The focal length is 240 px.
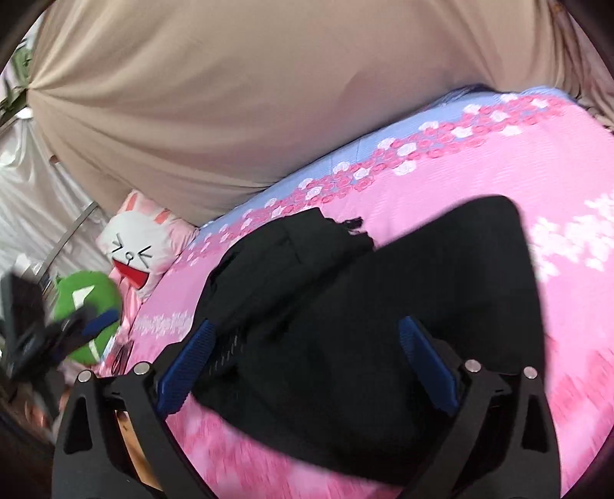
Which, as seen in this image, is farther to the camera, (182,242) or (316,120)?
(182,242)

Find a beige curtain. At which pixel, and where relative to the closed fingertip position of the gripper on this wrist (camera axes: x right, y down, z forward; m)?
(230, 95), offset (-0.154, -0.353, 0.260)

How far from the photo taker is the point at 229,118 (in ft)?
1.443

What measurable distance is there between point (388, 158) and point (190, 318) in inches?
18.85

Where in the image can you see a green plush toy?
(103, 295)

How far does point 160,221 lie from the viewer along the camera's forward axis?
0.783m

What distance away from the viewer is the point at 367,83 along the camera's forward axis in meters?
0.363

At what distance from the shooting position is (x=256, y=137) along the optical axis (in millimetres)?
486

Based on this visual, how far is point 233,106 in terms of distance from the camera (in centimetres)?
41.3

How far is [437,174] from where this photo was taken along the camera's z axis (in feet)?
0.895

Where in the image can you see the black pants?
(345, 318)

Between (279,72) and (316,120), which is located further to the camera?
(316,120)

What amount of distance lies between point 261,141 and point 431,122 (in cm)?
37.1

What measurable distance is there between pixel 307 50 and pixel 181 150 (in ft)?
1.339

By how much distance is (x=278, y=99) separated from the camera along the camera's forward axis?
399 millimetres

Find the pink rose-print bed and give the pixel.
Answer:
(537, 161)

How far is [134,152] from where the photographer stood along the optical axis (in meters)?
0.549

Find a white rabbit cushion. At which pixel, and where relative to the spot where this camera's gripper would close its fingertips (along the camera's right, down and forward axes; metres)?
(138, 245), offset (-0.629, -0.053, 0.599)

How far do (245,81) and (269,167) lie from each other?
25.4cm

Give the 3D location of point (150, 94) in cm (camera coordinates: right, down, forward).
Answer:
(-36.1, -36.4, 37.0)

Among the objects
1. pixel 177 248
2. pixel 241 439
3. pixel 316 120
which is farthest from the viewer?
pixel 177 248

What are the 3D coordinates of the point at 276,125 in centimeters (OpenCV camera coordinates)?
(-6.0, -27.0, 45.7)
